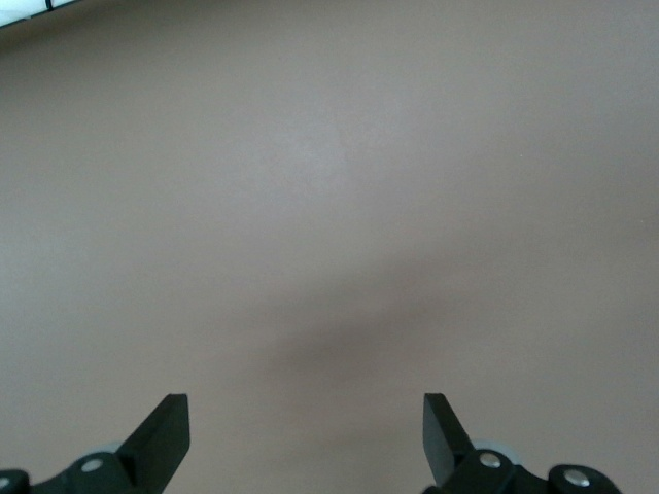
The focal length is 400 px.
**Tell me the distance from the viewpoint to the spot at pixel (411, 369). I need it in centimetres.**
54.4 cm

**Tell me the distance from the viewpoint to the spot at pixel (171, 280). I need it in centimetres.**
53.4 cm

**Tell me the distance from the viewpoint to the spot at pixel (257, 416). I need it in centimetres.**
55.9 cm

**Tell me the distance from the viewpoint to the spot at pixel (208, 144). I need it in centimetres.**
50.7 cm

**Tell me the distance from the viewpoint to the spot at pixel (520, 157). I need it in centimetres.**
49.7 cm

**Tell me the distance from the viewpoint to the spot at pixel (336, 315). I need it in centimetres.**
53.8 cm

